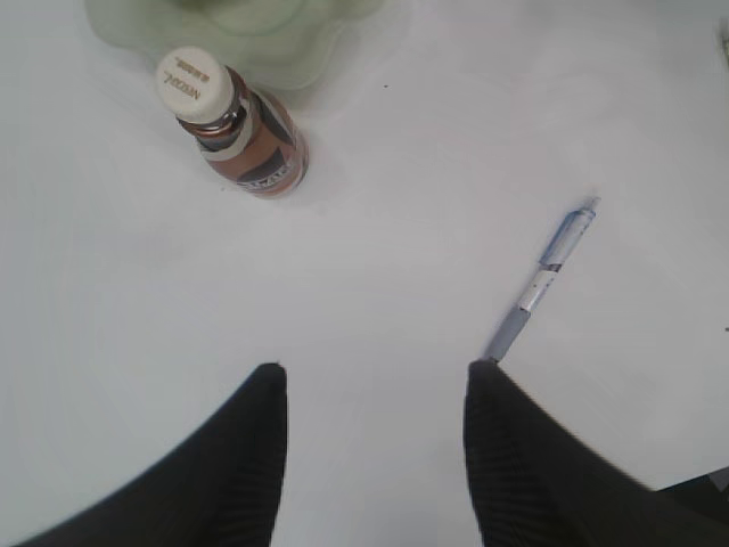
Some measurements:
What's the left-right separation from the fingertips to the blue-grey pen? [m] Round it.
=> 0.14 m right or so.
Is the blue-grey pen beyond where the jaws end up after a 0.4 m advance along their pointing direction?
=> no
